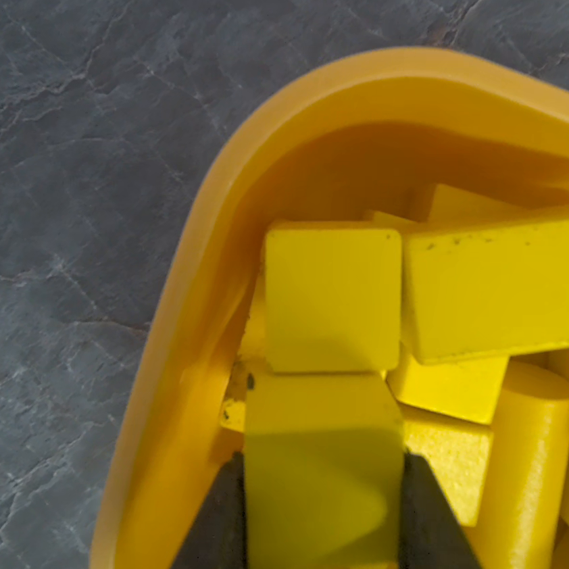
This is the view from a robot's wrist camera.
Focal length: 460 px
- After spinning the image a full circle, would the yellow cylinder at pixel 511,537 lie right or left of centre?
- right
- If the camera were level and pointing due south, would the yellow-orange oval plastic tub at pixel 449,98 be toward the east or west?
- west
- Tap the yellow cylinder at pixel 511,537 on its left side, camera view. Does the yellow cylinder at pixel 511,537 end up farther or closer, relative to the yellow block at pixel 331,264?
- farther
